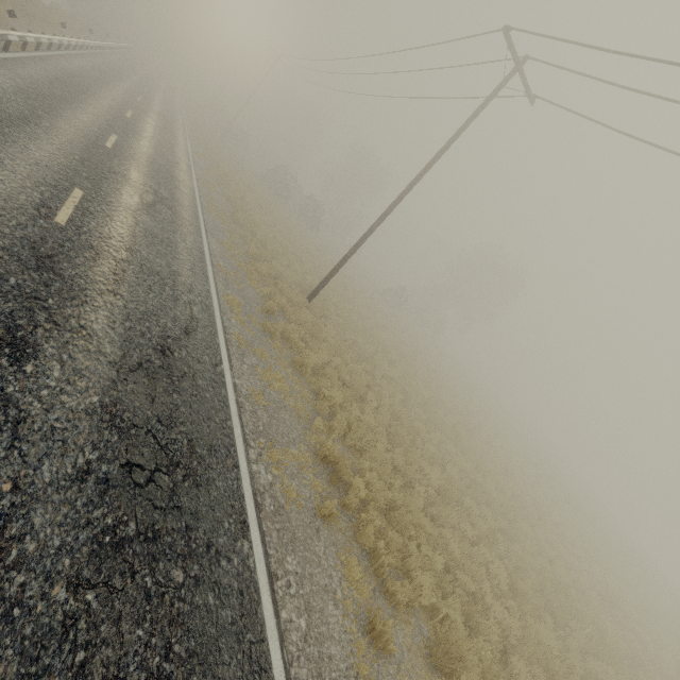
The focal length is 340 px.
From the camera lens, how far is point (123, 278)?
707 cm

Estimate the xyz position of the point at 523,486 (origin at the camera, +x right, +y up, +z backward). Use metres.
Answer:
(9.73, -7.75, -18.05)

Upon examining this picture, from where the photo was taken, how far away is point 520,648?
24.2 ft

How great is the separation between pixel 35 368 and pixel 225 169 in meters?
26.9

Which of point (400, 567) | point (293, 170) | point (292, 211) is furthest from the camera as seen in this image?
point (293, 170)

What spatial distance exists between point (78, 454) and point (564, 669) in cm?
1132

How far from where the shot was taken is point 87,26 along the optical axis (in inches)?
1286

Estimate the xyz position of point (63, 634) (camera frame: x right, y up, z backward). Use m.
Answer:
(-2.32, -2.47, -2.85)

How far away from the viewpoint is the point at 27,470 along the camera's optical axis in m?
3.50

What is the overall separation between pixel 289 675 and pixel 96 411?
4.01m

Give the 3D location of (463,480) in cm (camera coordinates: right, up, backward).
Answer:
(482, -548, -1324)

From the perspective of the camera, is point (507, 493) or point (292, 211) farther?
point (292, 211)

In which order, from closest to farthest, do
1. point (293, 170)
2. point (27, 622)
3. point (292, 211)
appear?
point (27, 622) → point (292, 211) → point (293, 170)

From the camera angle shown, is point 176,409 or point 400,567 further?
point 400,567

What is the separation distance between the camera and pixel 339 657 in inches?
183

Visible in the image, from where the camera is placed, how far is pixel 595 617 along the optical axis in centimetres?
1155

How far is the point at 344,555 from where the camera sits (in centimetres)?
611

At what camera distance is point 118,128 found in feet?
48.5

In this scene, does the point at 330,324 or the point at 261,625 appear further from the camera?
the point at 330,324
